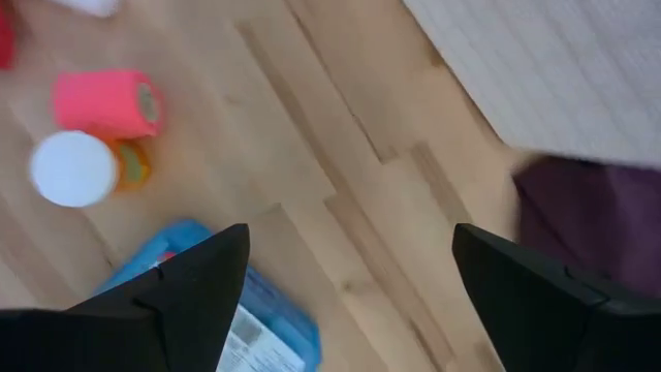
Prompt: Is the white cap at pixel [74, 163] located at a straight-line distance greater than 10 centimetres from the gripper's fingertips?
[1] Yes
[2] No
Response: 1

Prompt: Across the image, toward the blue first-aid box at pixel [264, 301], which way does the white cap at pixel [74, 163] need to go? Left or right?
[1] left
[2] right
Response: 2

Prompt: Is a 23 centimetres forward movement of the gripper going to overshoot the blue first-aid box at pixel [264, 301] with the fingertips?
[1] No
[2] Yes
Response: 2

Prompt: in the photo, does the blue first-aid box at pixel [264, 301] have to go down or up to get to the white cap at pixel [74, 163]?
[1] down
[2] up
Response: 2

